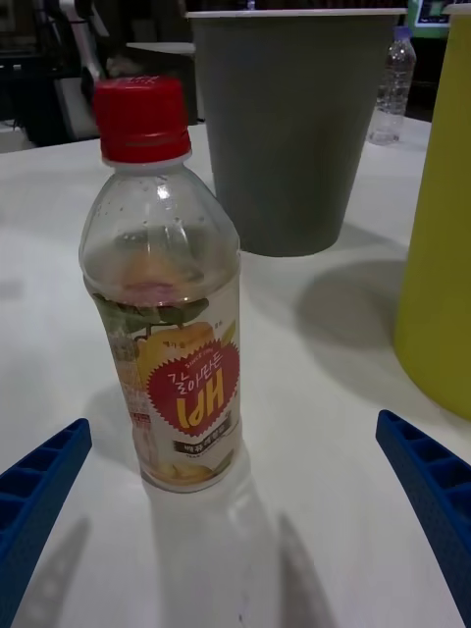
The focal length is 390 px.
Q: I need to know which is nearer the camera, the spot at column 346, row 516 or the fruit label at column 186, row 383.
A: The fruit label at column 186, row 383
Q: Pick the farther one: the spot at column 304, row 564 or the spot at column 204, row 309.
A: The spot at column 304, row 564
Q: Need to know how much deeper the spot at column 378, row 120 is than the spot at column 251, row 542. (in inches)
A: Around 23.2 in
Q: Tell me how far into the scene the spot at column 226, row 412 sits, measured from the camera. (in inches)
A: Around 8.1 in
